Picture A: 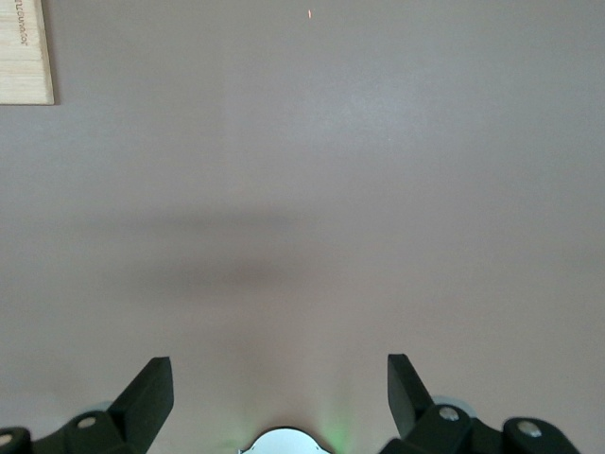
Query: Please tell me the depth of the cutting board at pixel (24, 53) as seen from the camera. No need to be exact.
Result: 555 mm
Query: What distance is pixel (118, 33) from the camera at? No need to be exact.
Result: 568 mm
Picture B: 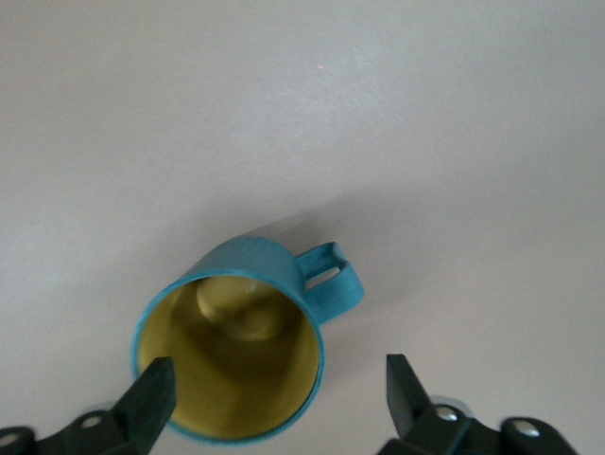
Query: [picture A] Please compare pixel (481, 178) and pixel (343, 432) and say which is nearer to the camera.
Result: pixel (481, 178)
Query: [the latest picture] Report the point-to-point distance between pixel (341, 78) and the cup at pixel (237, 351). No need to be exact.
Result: 183 mm
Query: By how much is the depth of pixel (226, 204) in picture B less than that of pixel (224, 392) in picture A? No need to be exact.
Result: 464 mm
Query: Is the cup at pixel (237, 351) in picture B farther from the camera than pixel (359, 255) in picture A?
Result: no
